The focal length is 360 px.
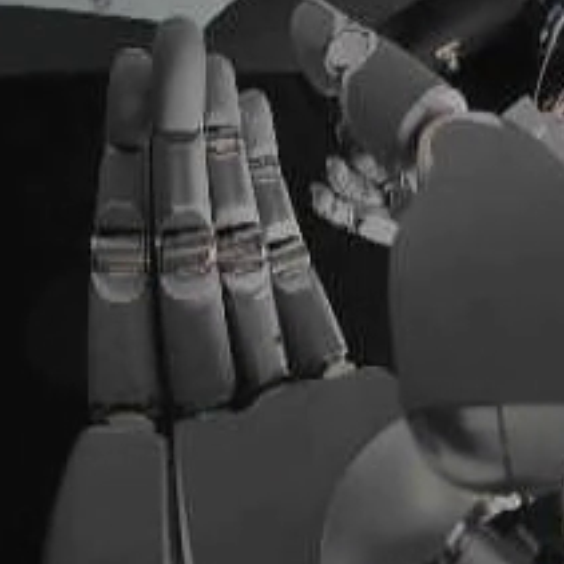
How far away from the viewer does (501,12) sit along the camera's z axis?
1.097 meters

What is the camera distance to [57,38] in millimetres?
259

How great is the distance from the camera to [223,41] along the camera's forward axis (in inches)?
16.72

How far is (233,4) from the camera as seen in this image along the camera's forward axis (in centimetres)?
34.3
